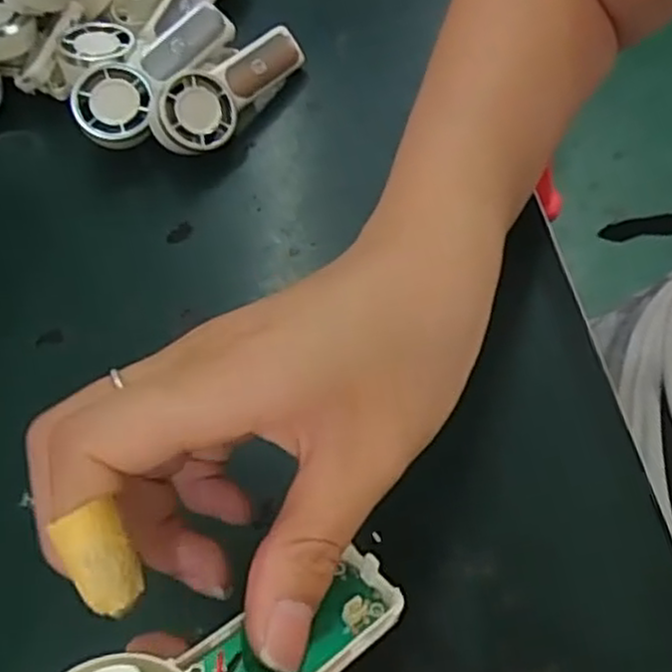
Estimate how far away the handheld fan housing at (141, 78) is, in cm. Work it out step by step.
Endpoints: (86, 135), (215, 6)
Physical size ~ 9.3 cm
Size in pixels = sqrt((215 - 86)**2 + (135 - 6)**2) = 182 px
Focal length ~ 730 px
Depth = focal length * physical size / size in pixels = 730 * 9.3 / 182 = 37.3 cm
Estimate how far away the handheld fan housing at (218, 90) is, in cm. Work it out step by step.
Endpoints: (152, 134), (304, 58)
Physical size ~ 8.8 cm
Size in pixels = sqrt((304 - 152)**2 + (134 - 58)**2) = 170 px
Depth = focal length * physical size / size in pixels = 730 * 8.8 / 170 = 37.8 cm
